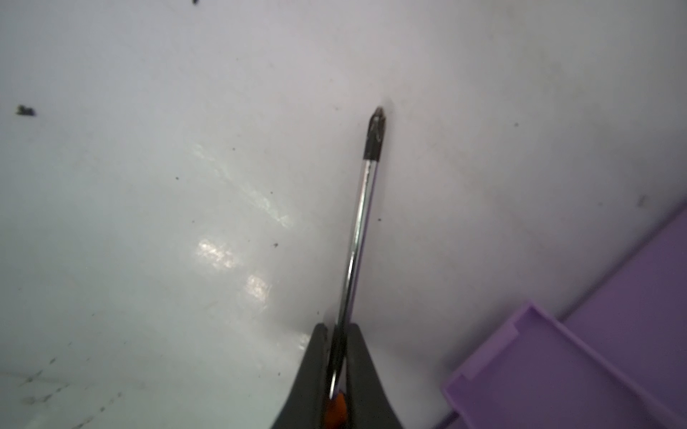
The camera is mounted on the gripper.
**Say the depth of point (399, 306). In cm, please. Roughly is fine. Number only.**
10

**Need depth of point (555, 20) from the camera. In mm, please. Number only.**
77

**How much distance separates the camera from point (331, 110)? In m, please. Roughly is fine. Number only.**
0.08

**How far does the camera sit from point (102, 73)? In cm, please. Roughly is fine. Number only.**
8

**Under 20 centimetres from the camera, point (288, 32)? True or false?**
True

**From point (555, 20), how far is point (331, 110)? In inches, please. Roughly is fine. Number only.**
3

